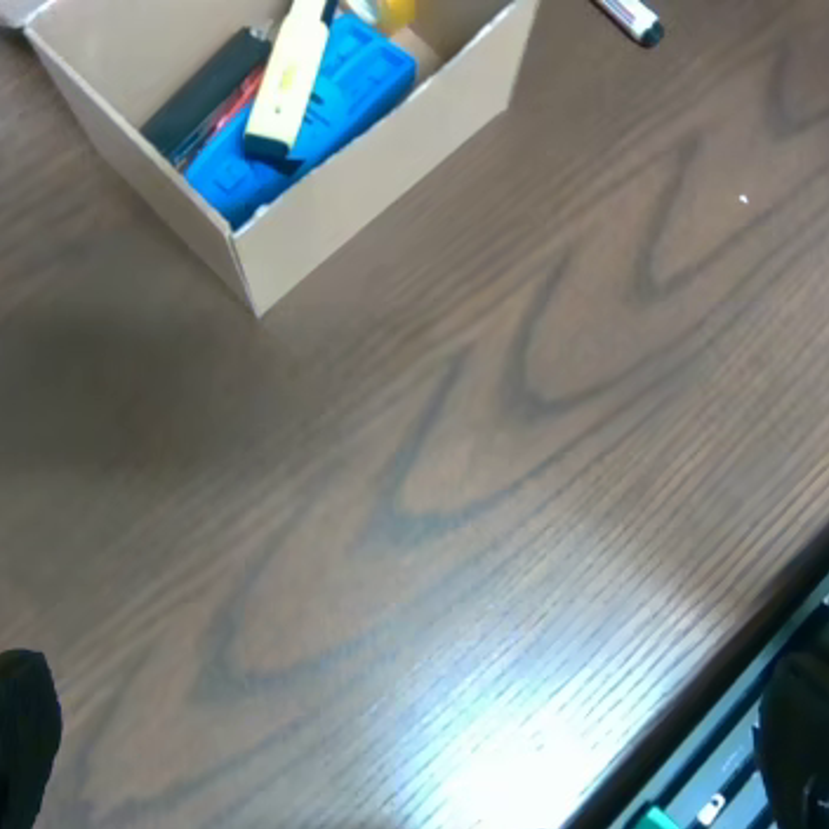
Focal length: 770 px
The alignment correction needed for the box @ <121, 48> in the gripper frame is 13.9 cm left and 7.4 cm up.
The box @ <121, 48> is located 38.3 cm from the end effector's fingertips.
